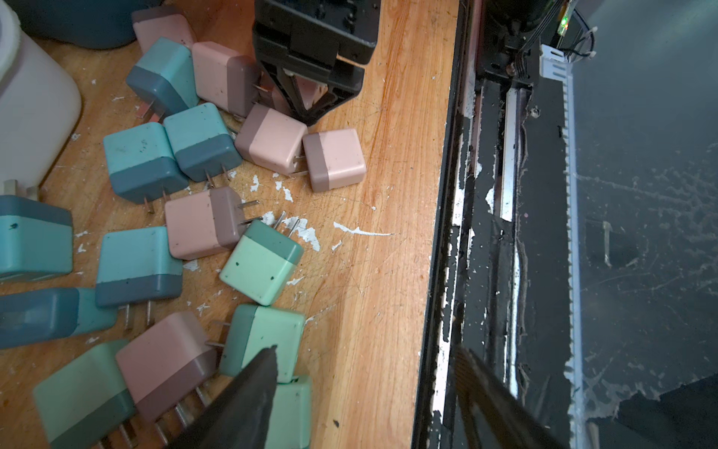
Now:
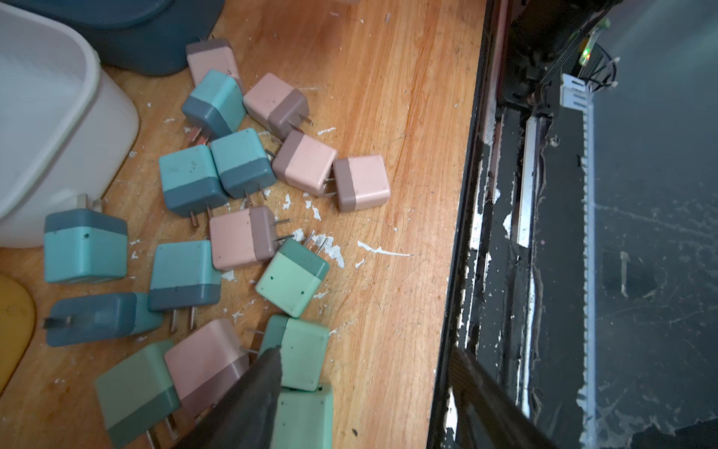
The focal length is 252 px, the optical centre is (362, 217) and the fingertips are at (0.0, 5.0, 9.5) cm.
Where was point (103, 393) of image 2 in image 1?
[43, 403]
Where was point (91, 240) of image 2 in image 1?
[20, 231]
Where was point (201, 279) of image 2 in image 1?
[156, 269]
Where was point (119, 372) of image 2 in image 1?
[61, 377]
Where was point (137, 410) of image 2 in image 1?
[84, 418]
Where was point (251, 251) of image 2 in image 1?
[212, 236]
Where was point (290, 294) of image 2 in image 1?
[258, 280]
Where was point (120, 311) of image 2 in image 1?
[57, 308]
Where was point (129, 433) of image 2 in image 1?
[77, 445]
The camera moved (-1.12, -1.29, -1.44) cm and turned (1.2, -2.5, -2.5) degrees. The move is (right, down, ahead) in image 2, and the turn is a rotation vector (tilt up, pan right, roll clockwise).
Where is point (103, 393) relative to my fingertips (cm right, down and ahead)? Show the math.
Same point in image 1: (43, 403)
Lens distortion: small
Corrected for the turn = (43, 403) rotated by (-1.2, 2.5, 2.5) degrees = (58, 388)
Parallax in x = 58 - 103 = -45 px
Pixels from centre = 58 - 362 = -304 px
Depth = (focal length * move right - pixels from centre * move ahead) / parallax = (252 * (-1.12) - (-304) * (-1.44)) / (-45) = (-282.24 - 437.76) / (-45) = -720 / (-45) = 16.0 cm
Right of the camera ≈ -16.6 cm
Down from the camera ≈ 10.5 cm
Offset = (right, down, depth) - fingertips = (-16.6, 10.5, 16.0) - (0.0, 5.0, 9.5) = (-16.6, 5.5, 6.5) cm
Between the fingers? no
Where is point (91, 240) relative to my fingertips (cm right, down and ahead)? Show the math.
Same point in image 1: (20, 231)
Lens distortion: small
Corrected for the turn = (20, 231) rotated by (-1.2, 2.5, 2.5) degrees = (49, 221)
Parallax in x = 49 - 91 = -42 px
Pixels from centre = 49 - 362 = -313 px
Depth = (focal length * move right - pixels from centre * move ahead) / parallax = (252 * (-1.12) - (-313) * (-1.44)) / (-42) = (-282.24 - 450.72) / (-42) = -732.96 / (-42) = 17.5 cm
Right of the camera ≈ -19.0 cm
Down from the camera ≈ 1.5 cm
Offset = (right, down, depth) - fingertips = (-19.0, 1.5, 17.5) - (0.0, 5.0, 9.5) = (-19.0, -3.5, 8.0) cm
Between the fingers? no
